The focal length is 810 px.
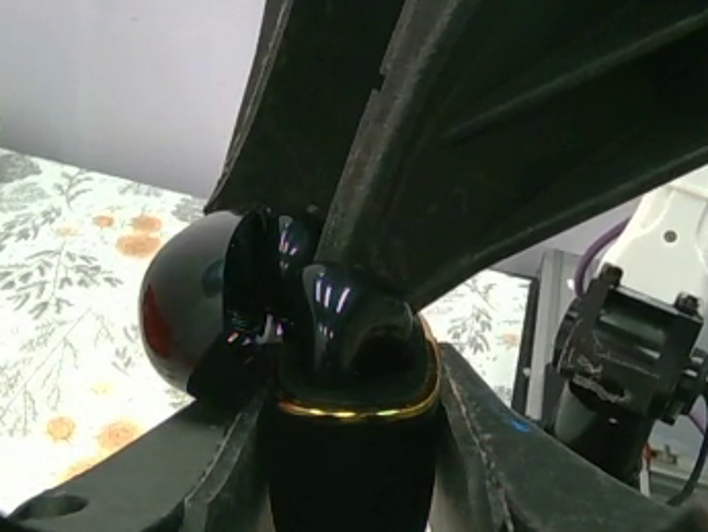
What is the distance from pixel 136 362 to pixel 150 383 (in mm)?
26

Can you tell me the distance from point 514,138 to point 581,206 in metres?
0.017

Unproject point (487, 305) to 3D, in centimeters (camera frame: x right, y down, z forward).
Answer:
(11.8, 3.4, 71.4)

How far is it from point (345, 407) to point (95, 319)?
1.838 feet

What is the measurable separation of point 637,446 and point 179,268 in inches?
18.68

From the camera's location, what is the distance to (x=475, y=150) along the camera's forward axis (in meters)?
0.126

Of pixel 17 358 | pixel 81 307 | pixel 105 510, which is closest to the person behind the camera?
pixel 105 510

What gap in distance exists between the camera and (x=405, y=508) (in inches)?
4.05

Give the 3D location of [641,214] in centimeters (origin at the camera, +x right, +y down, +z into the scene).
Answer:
(16.7, -3.0, 46.4)

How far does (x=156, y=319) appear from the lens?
98 mm

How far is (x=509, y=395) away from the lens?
0.610 m

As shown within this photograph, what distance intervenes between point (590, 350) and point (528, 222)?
35.8cm

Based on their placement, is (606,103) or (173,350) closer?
(173,350)

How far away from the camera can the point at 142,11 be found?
78.5 cm

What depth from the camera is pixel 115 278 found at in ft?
2.209

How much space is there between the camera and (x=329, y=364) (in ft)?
0.334

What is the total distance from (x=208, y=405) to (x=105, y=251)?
24.83 inches

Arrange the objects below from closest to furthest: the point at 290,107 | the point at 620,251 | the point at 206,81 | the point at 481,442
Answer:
the point at 481,442 → the point at 290,107 → the point at 620,251 → the point at 206,81

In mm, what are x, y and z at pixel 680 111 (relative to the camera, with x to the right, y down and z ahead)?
(57, -27, 140)

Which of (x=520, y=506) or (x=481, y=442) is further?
(x=481, y=442)

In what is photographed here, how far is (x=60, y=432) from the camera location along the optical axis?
0.518 m

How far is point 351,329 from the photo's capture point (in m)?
0.109

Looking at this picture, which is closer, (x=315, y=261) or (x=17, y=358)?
(x=315, y=261)
